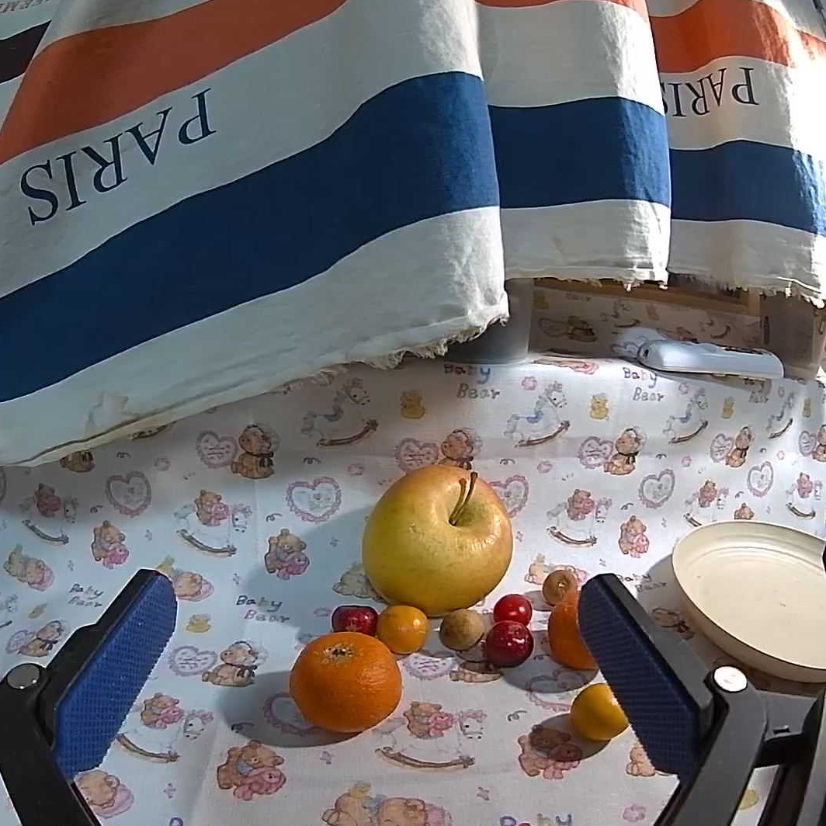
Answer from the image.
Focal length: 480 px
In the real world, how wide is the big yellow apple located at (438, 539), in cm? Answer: approximately 8.3cm
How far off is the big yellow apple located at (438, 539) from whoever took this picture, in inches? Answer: approximately 9.7in
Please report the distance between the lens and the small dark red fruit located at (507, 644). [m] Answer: approximately 0.227m
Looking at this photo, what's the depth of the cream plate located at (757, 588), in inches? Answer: approximately 9.8in
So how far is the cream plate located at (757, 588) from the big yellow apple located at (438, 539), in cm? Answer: approximately 25.0cm
